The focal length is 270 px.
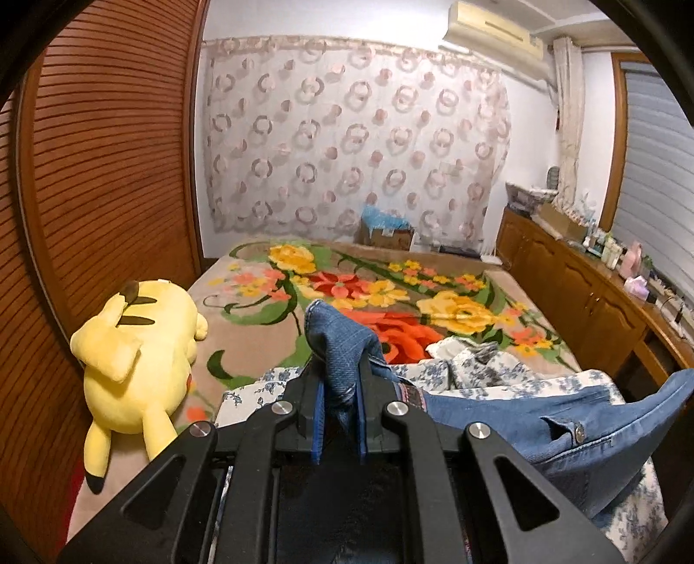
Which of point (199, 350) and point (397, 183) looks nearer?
point (199, 350)

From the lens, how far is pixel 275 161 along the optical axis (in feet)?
5.494

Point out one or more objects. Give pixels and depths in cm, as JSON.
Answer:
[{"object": "yellow plush toy", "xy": [139, 360], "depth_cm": 36.8}]

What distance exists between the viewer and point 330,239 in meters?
1.982

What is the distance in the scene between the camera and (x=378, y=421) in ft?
0.236

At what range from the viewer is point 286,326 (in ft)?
2.504

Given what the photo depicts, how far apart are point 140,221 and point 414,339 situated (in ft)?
2.978

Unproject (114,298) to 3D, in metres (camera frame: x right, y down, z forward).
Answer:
(-0.473, 0.014, 0.422)

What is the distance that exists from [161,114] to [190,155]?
24.4 centimetres

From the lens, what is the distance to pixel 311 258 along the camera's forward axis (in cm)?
116.6

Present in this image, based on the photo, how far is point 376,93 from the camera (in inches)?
56.32

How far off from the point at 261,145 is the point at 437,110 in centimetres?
124.9

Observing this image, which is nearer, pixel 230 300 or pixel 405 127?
pixel 230 300

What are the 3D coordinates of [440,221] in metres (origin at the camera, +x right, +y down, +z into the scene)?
(0.768, -0.533, 1.889)

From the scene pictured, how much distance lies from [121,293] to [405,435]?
616mm

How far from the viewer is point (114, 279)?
53.1 centimetres

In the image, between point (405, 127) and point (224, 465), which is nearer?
point (224, 465)

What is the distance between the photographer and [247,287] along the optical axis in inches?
34.93
